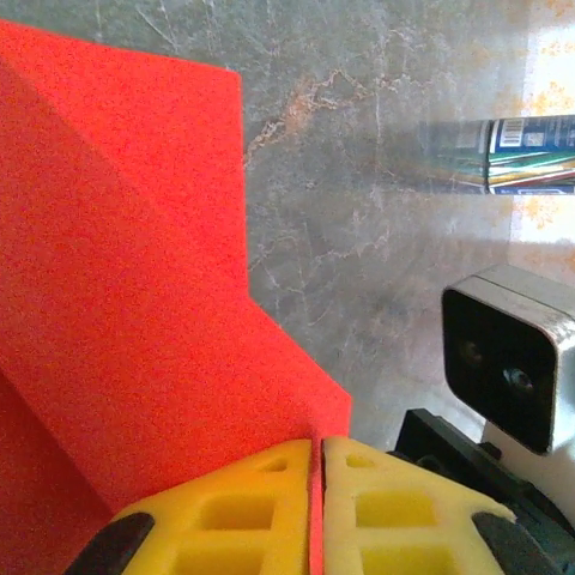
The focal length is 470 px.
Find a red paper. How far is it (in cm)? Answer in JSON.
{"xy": [91, 204], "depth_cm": 6.4}
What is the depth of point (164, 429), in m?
0.073
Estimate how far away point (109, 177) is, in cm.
6.6
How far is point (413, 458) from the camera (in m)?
0.171
